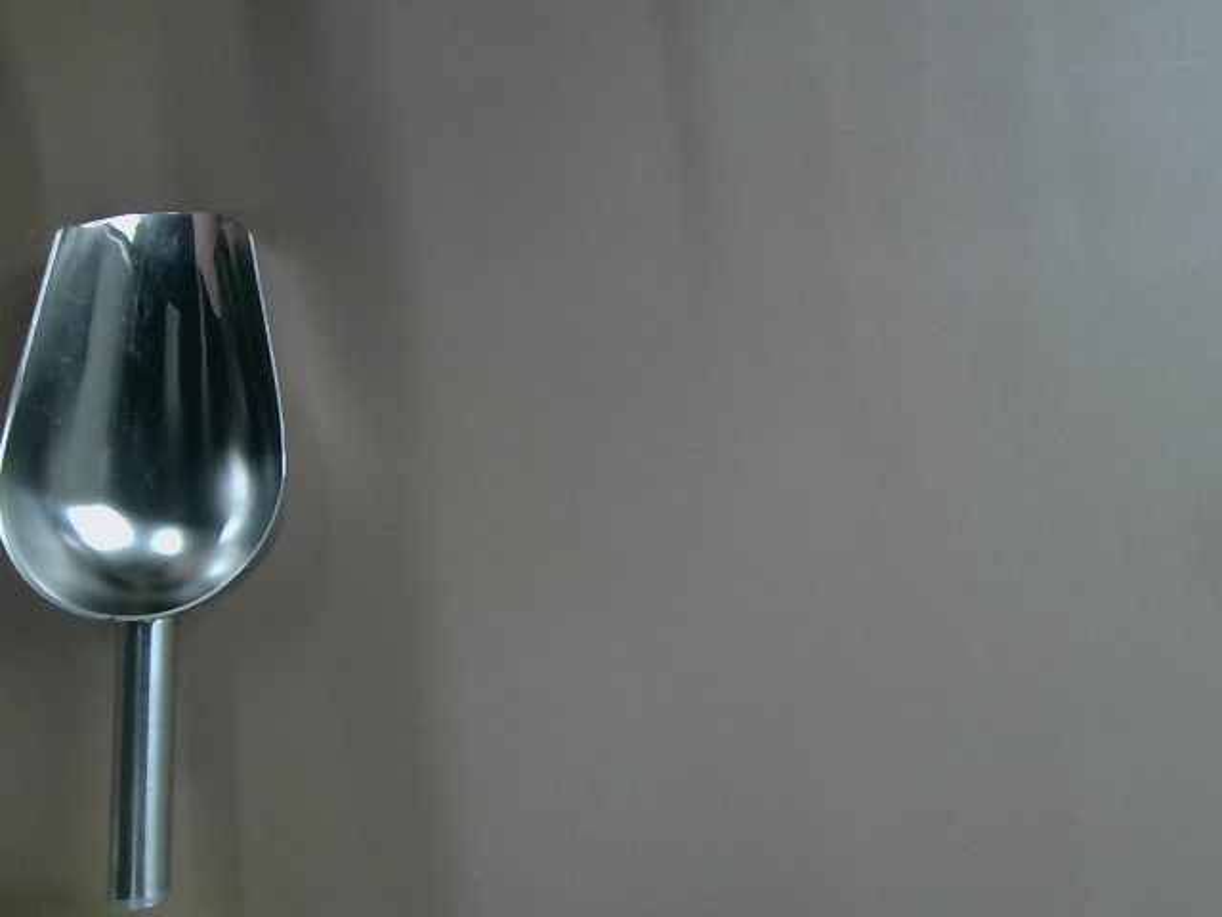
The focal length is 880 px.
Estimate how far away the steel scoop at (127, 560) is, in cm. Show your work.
Actual size ≈ 8.0 cm
Edges: (10, 560), (254, 560)
Apparent size = 254 - 10 = 244 px
Depth = focal length × actual size / apparent size = 880 × 8.0 / 244 = 28.9 cm
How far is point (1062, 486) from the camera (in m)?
0.352
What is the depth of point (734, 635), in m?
0.351
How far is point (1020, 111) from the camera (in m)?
0.343
